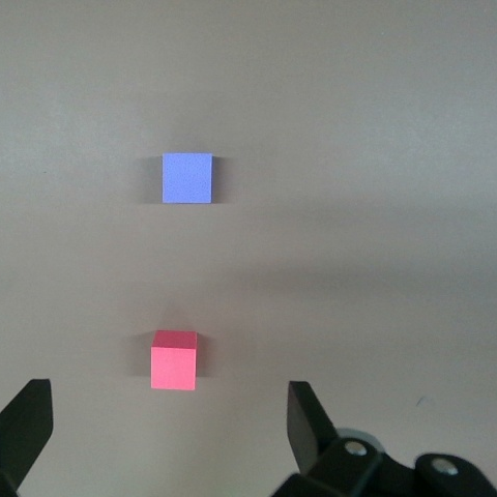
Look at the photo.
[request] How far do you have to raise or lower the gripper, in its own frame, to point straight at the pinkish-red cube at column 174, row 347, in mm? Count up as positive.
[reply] -100
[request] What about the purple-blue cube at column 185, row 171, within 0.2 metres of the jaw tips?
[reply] no
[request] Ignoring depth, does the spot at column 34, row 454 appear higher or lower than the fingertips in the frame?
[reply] lower
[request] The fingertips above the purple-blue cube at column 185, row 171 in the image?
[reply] no
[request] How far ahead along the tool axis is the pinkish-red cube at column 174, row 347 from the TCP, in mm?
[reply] 377
